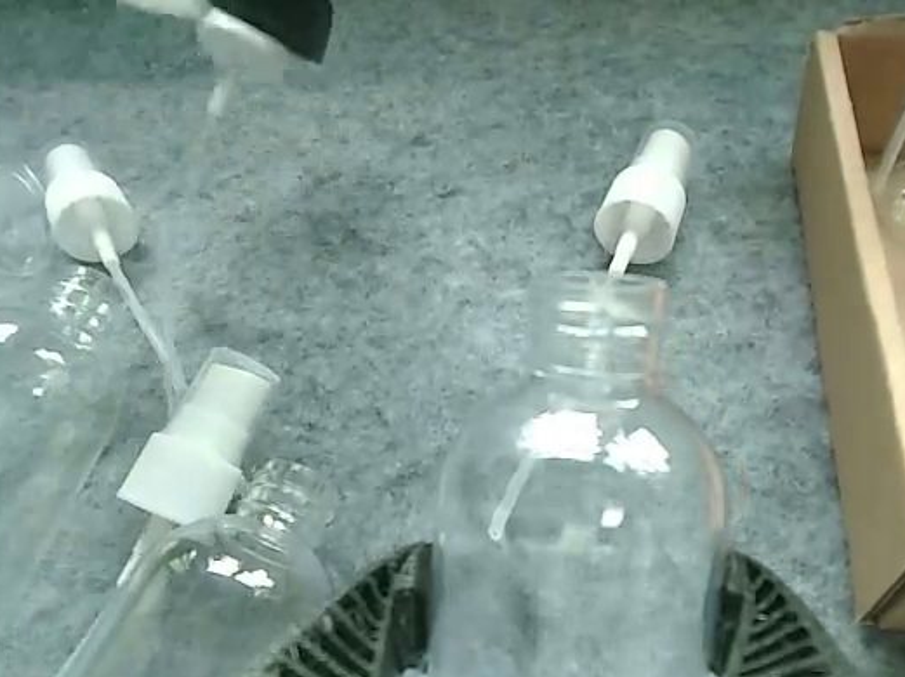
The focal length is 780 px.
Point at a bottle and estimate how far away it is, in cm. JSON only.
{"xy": [581, 511], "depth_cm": 10.8}
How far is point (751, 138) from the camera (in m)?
0.253
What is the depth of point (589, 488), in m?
0.108
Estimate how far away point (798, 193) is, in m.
0.236
